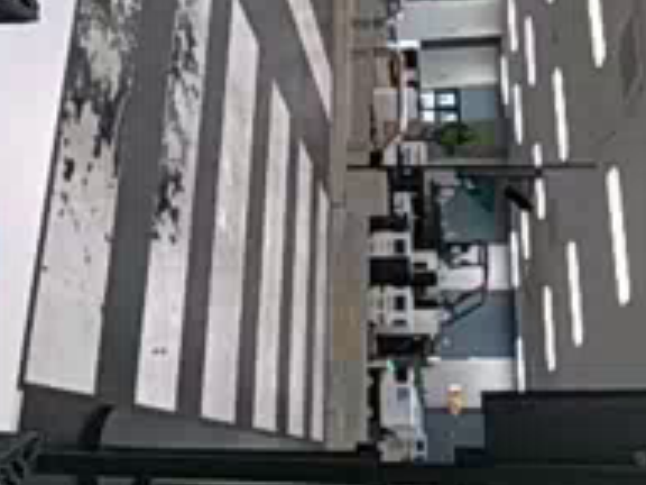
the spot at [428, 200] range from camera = 10.7 m
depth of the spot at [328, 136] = 7.2 m
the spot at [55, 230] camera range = 2.1 m
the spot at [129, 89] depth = 2.6 m
